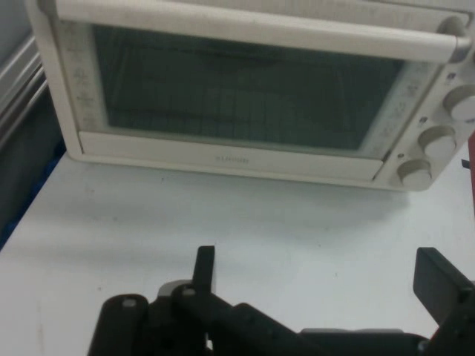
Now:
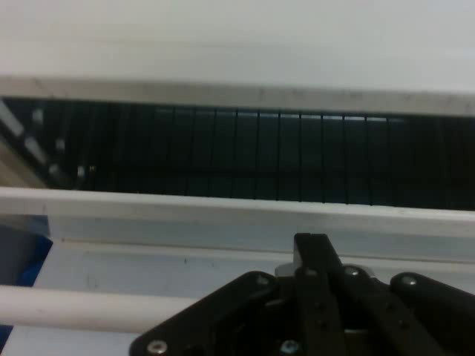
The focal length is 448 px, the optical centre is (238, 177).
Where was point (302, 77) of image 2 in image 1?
out of view
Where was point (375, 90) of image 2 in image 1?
out of view
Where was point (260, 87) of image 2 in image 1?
out of view
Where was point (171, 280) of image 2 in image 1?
[154, 183]
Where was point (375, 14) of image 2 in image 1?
out of view
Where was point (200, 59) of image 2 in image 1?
out of view
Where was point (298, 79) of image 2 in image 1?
out of view
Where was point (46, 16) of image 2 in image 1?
out of view
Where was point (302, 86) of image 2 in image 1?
out of view
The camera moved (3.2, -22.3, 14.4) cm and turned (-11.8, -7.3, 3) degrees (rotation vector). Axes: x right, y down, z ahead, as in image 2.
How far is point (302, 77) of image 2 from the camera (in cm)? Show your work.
In image 1: out of view, so can't triangulate
Estimated depth ≈ 20.7 cm
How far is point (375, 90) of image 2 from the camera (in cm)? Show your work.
In image 1: out of view, so can't triangulate
Estimated depth ≈ 20.2 cm
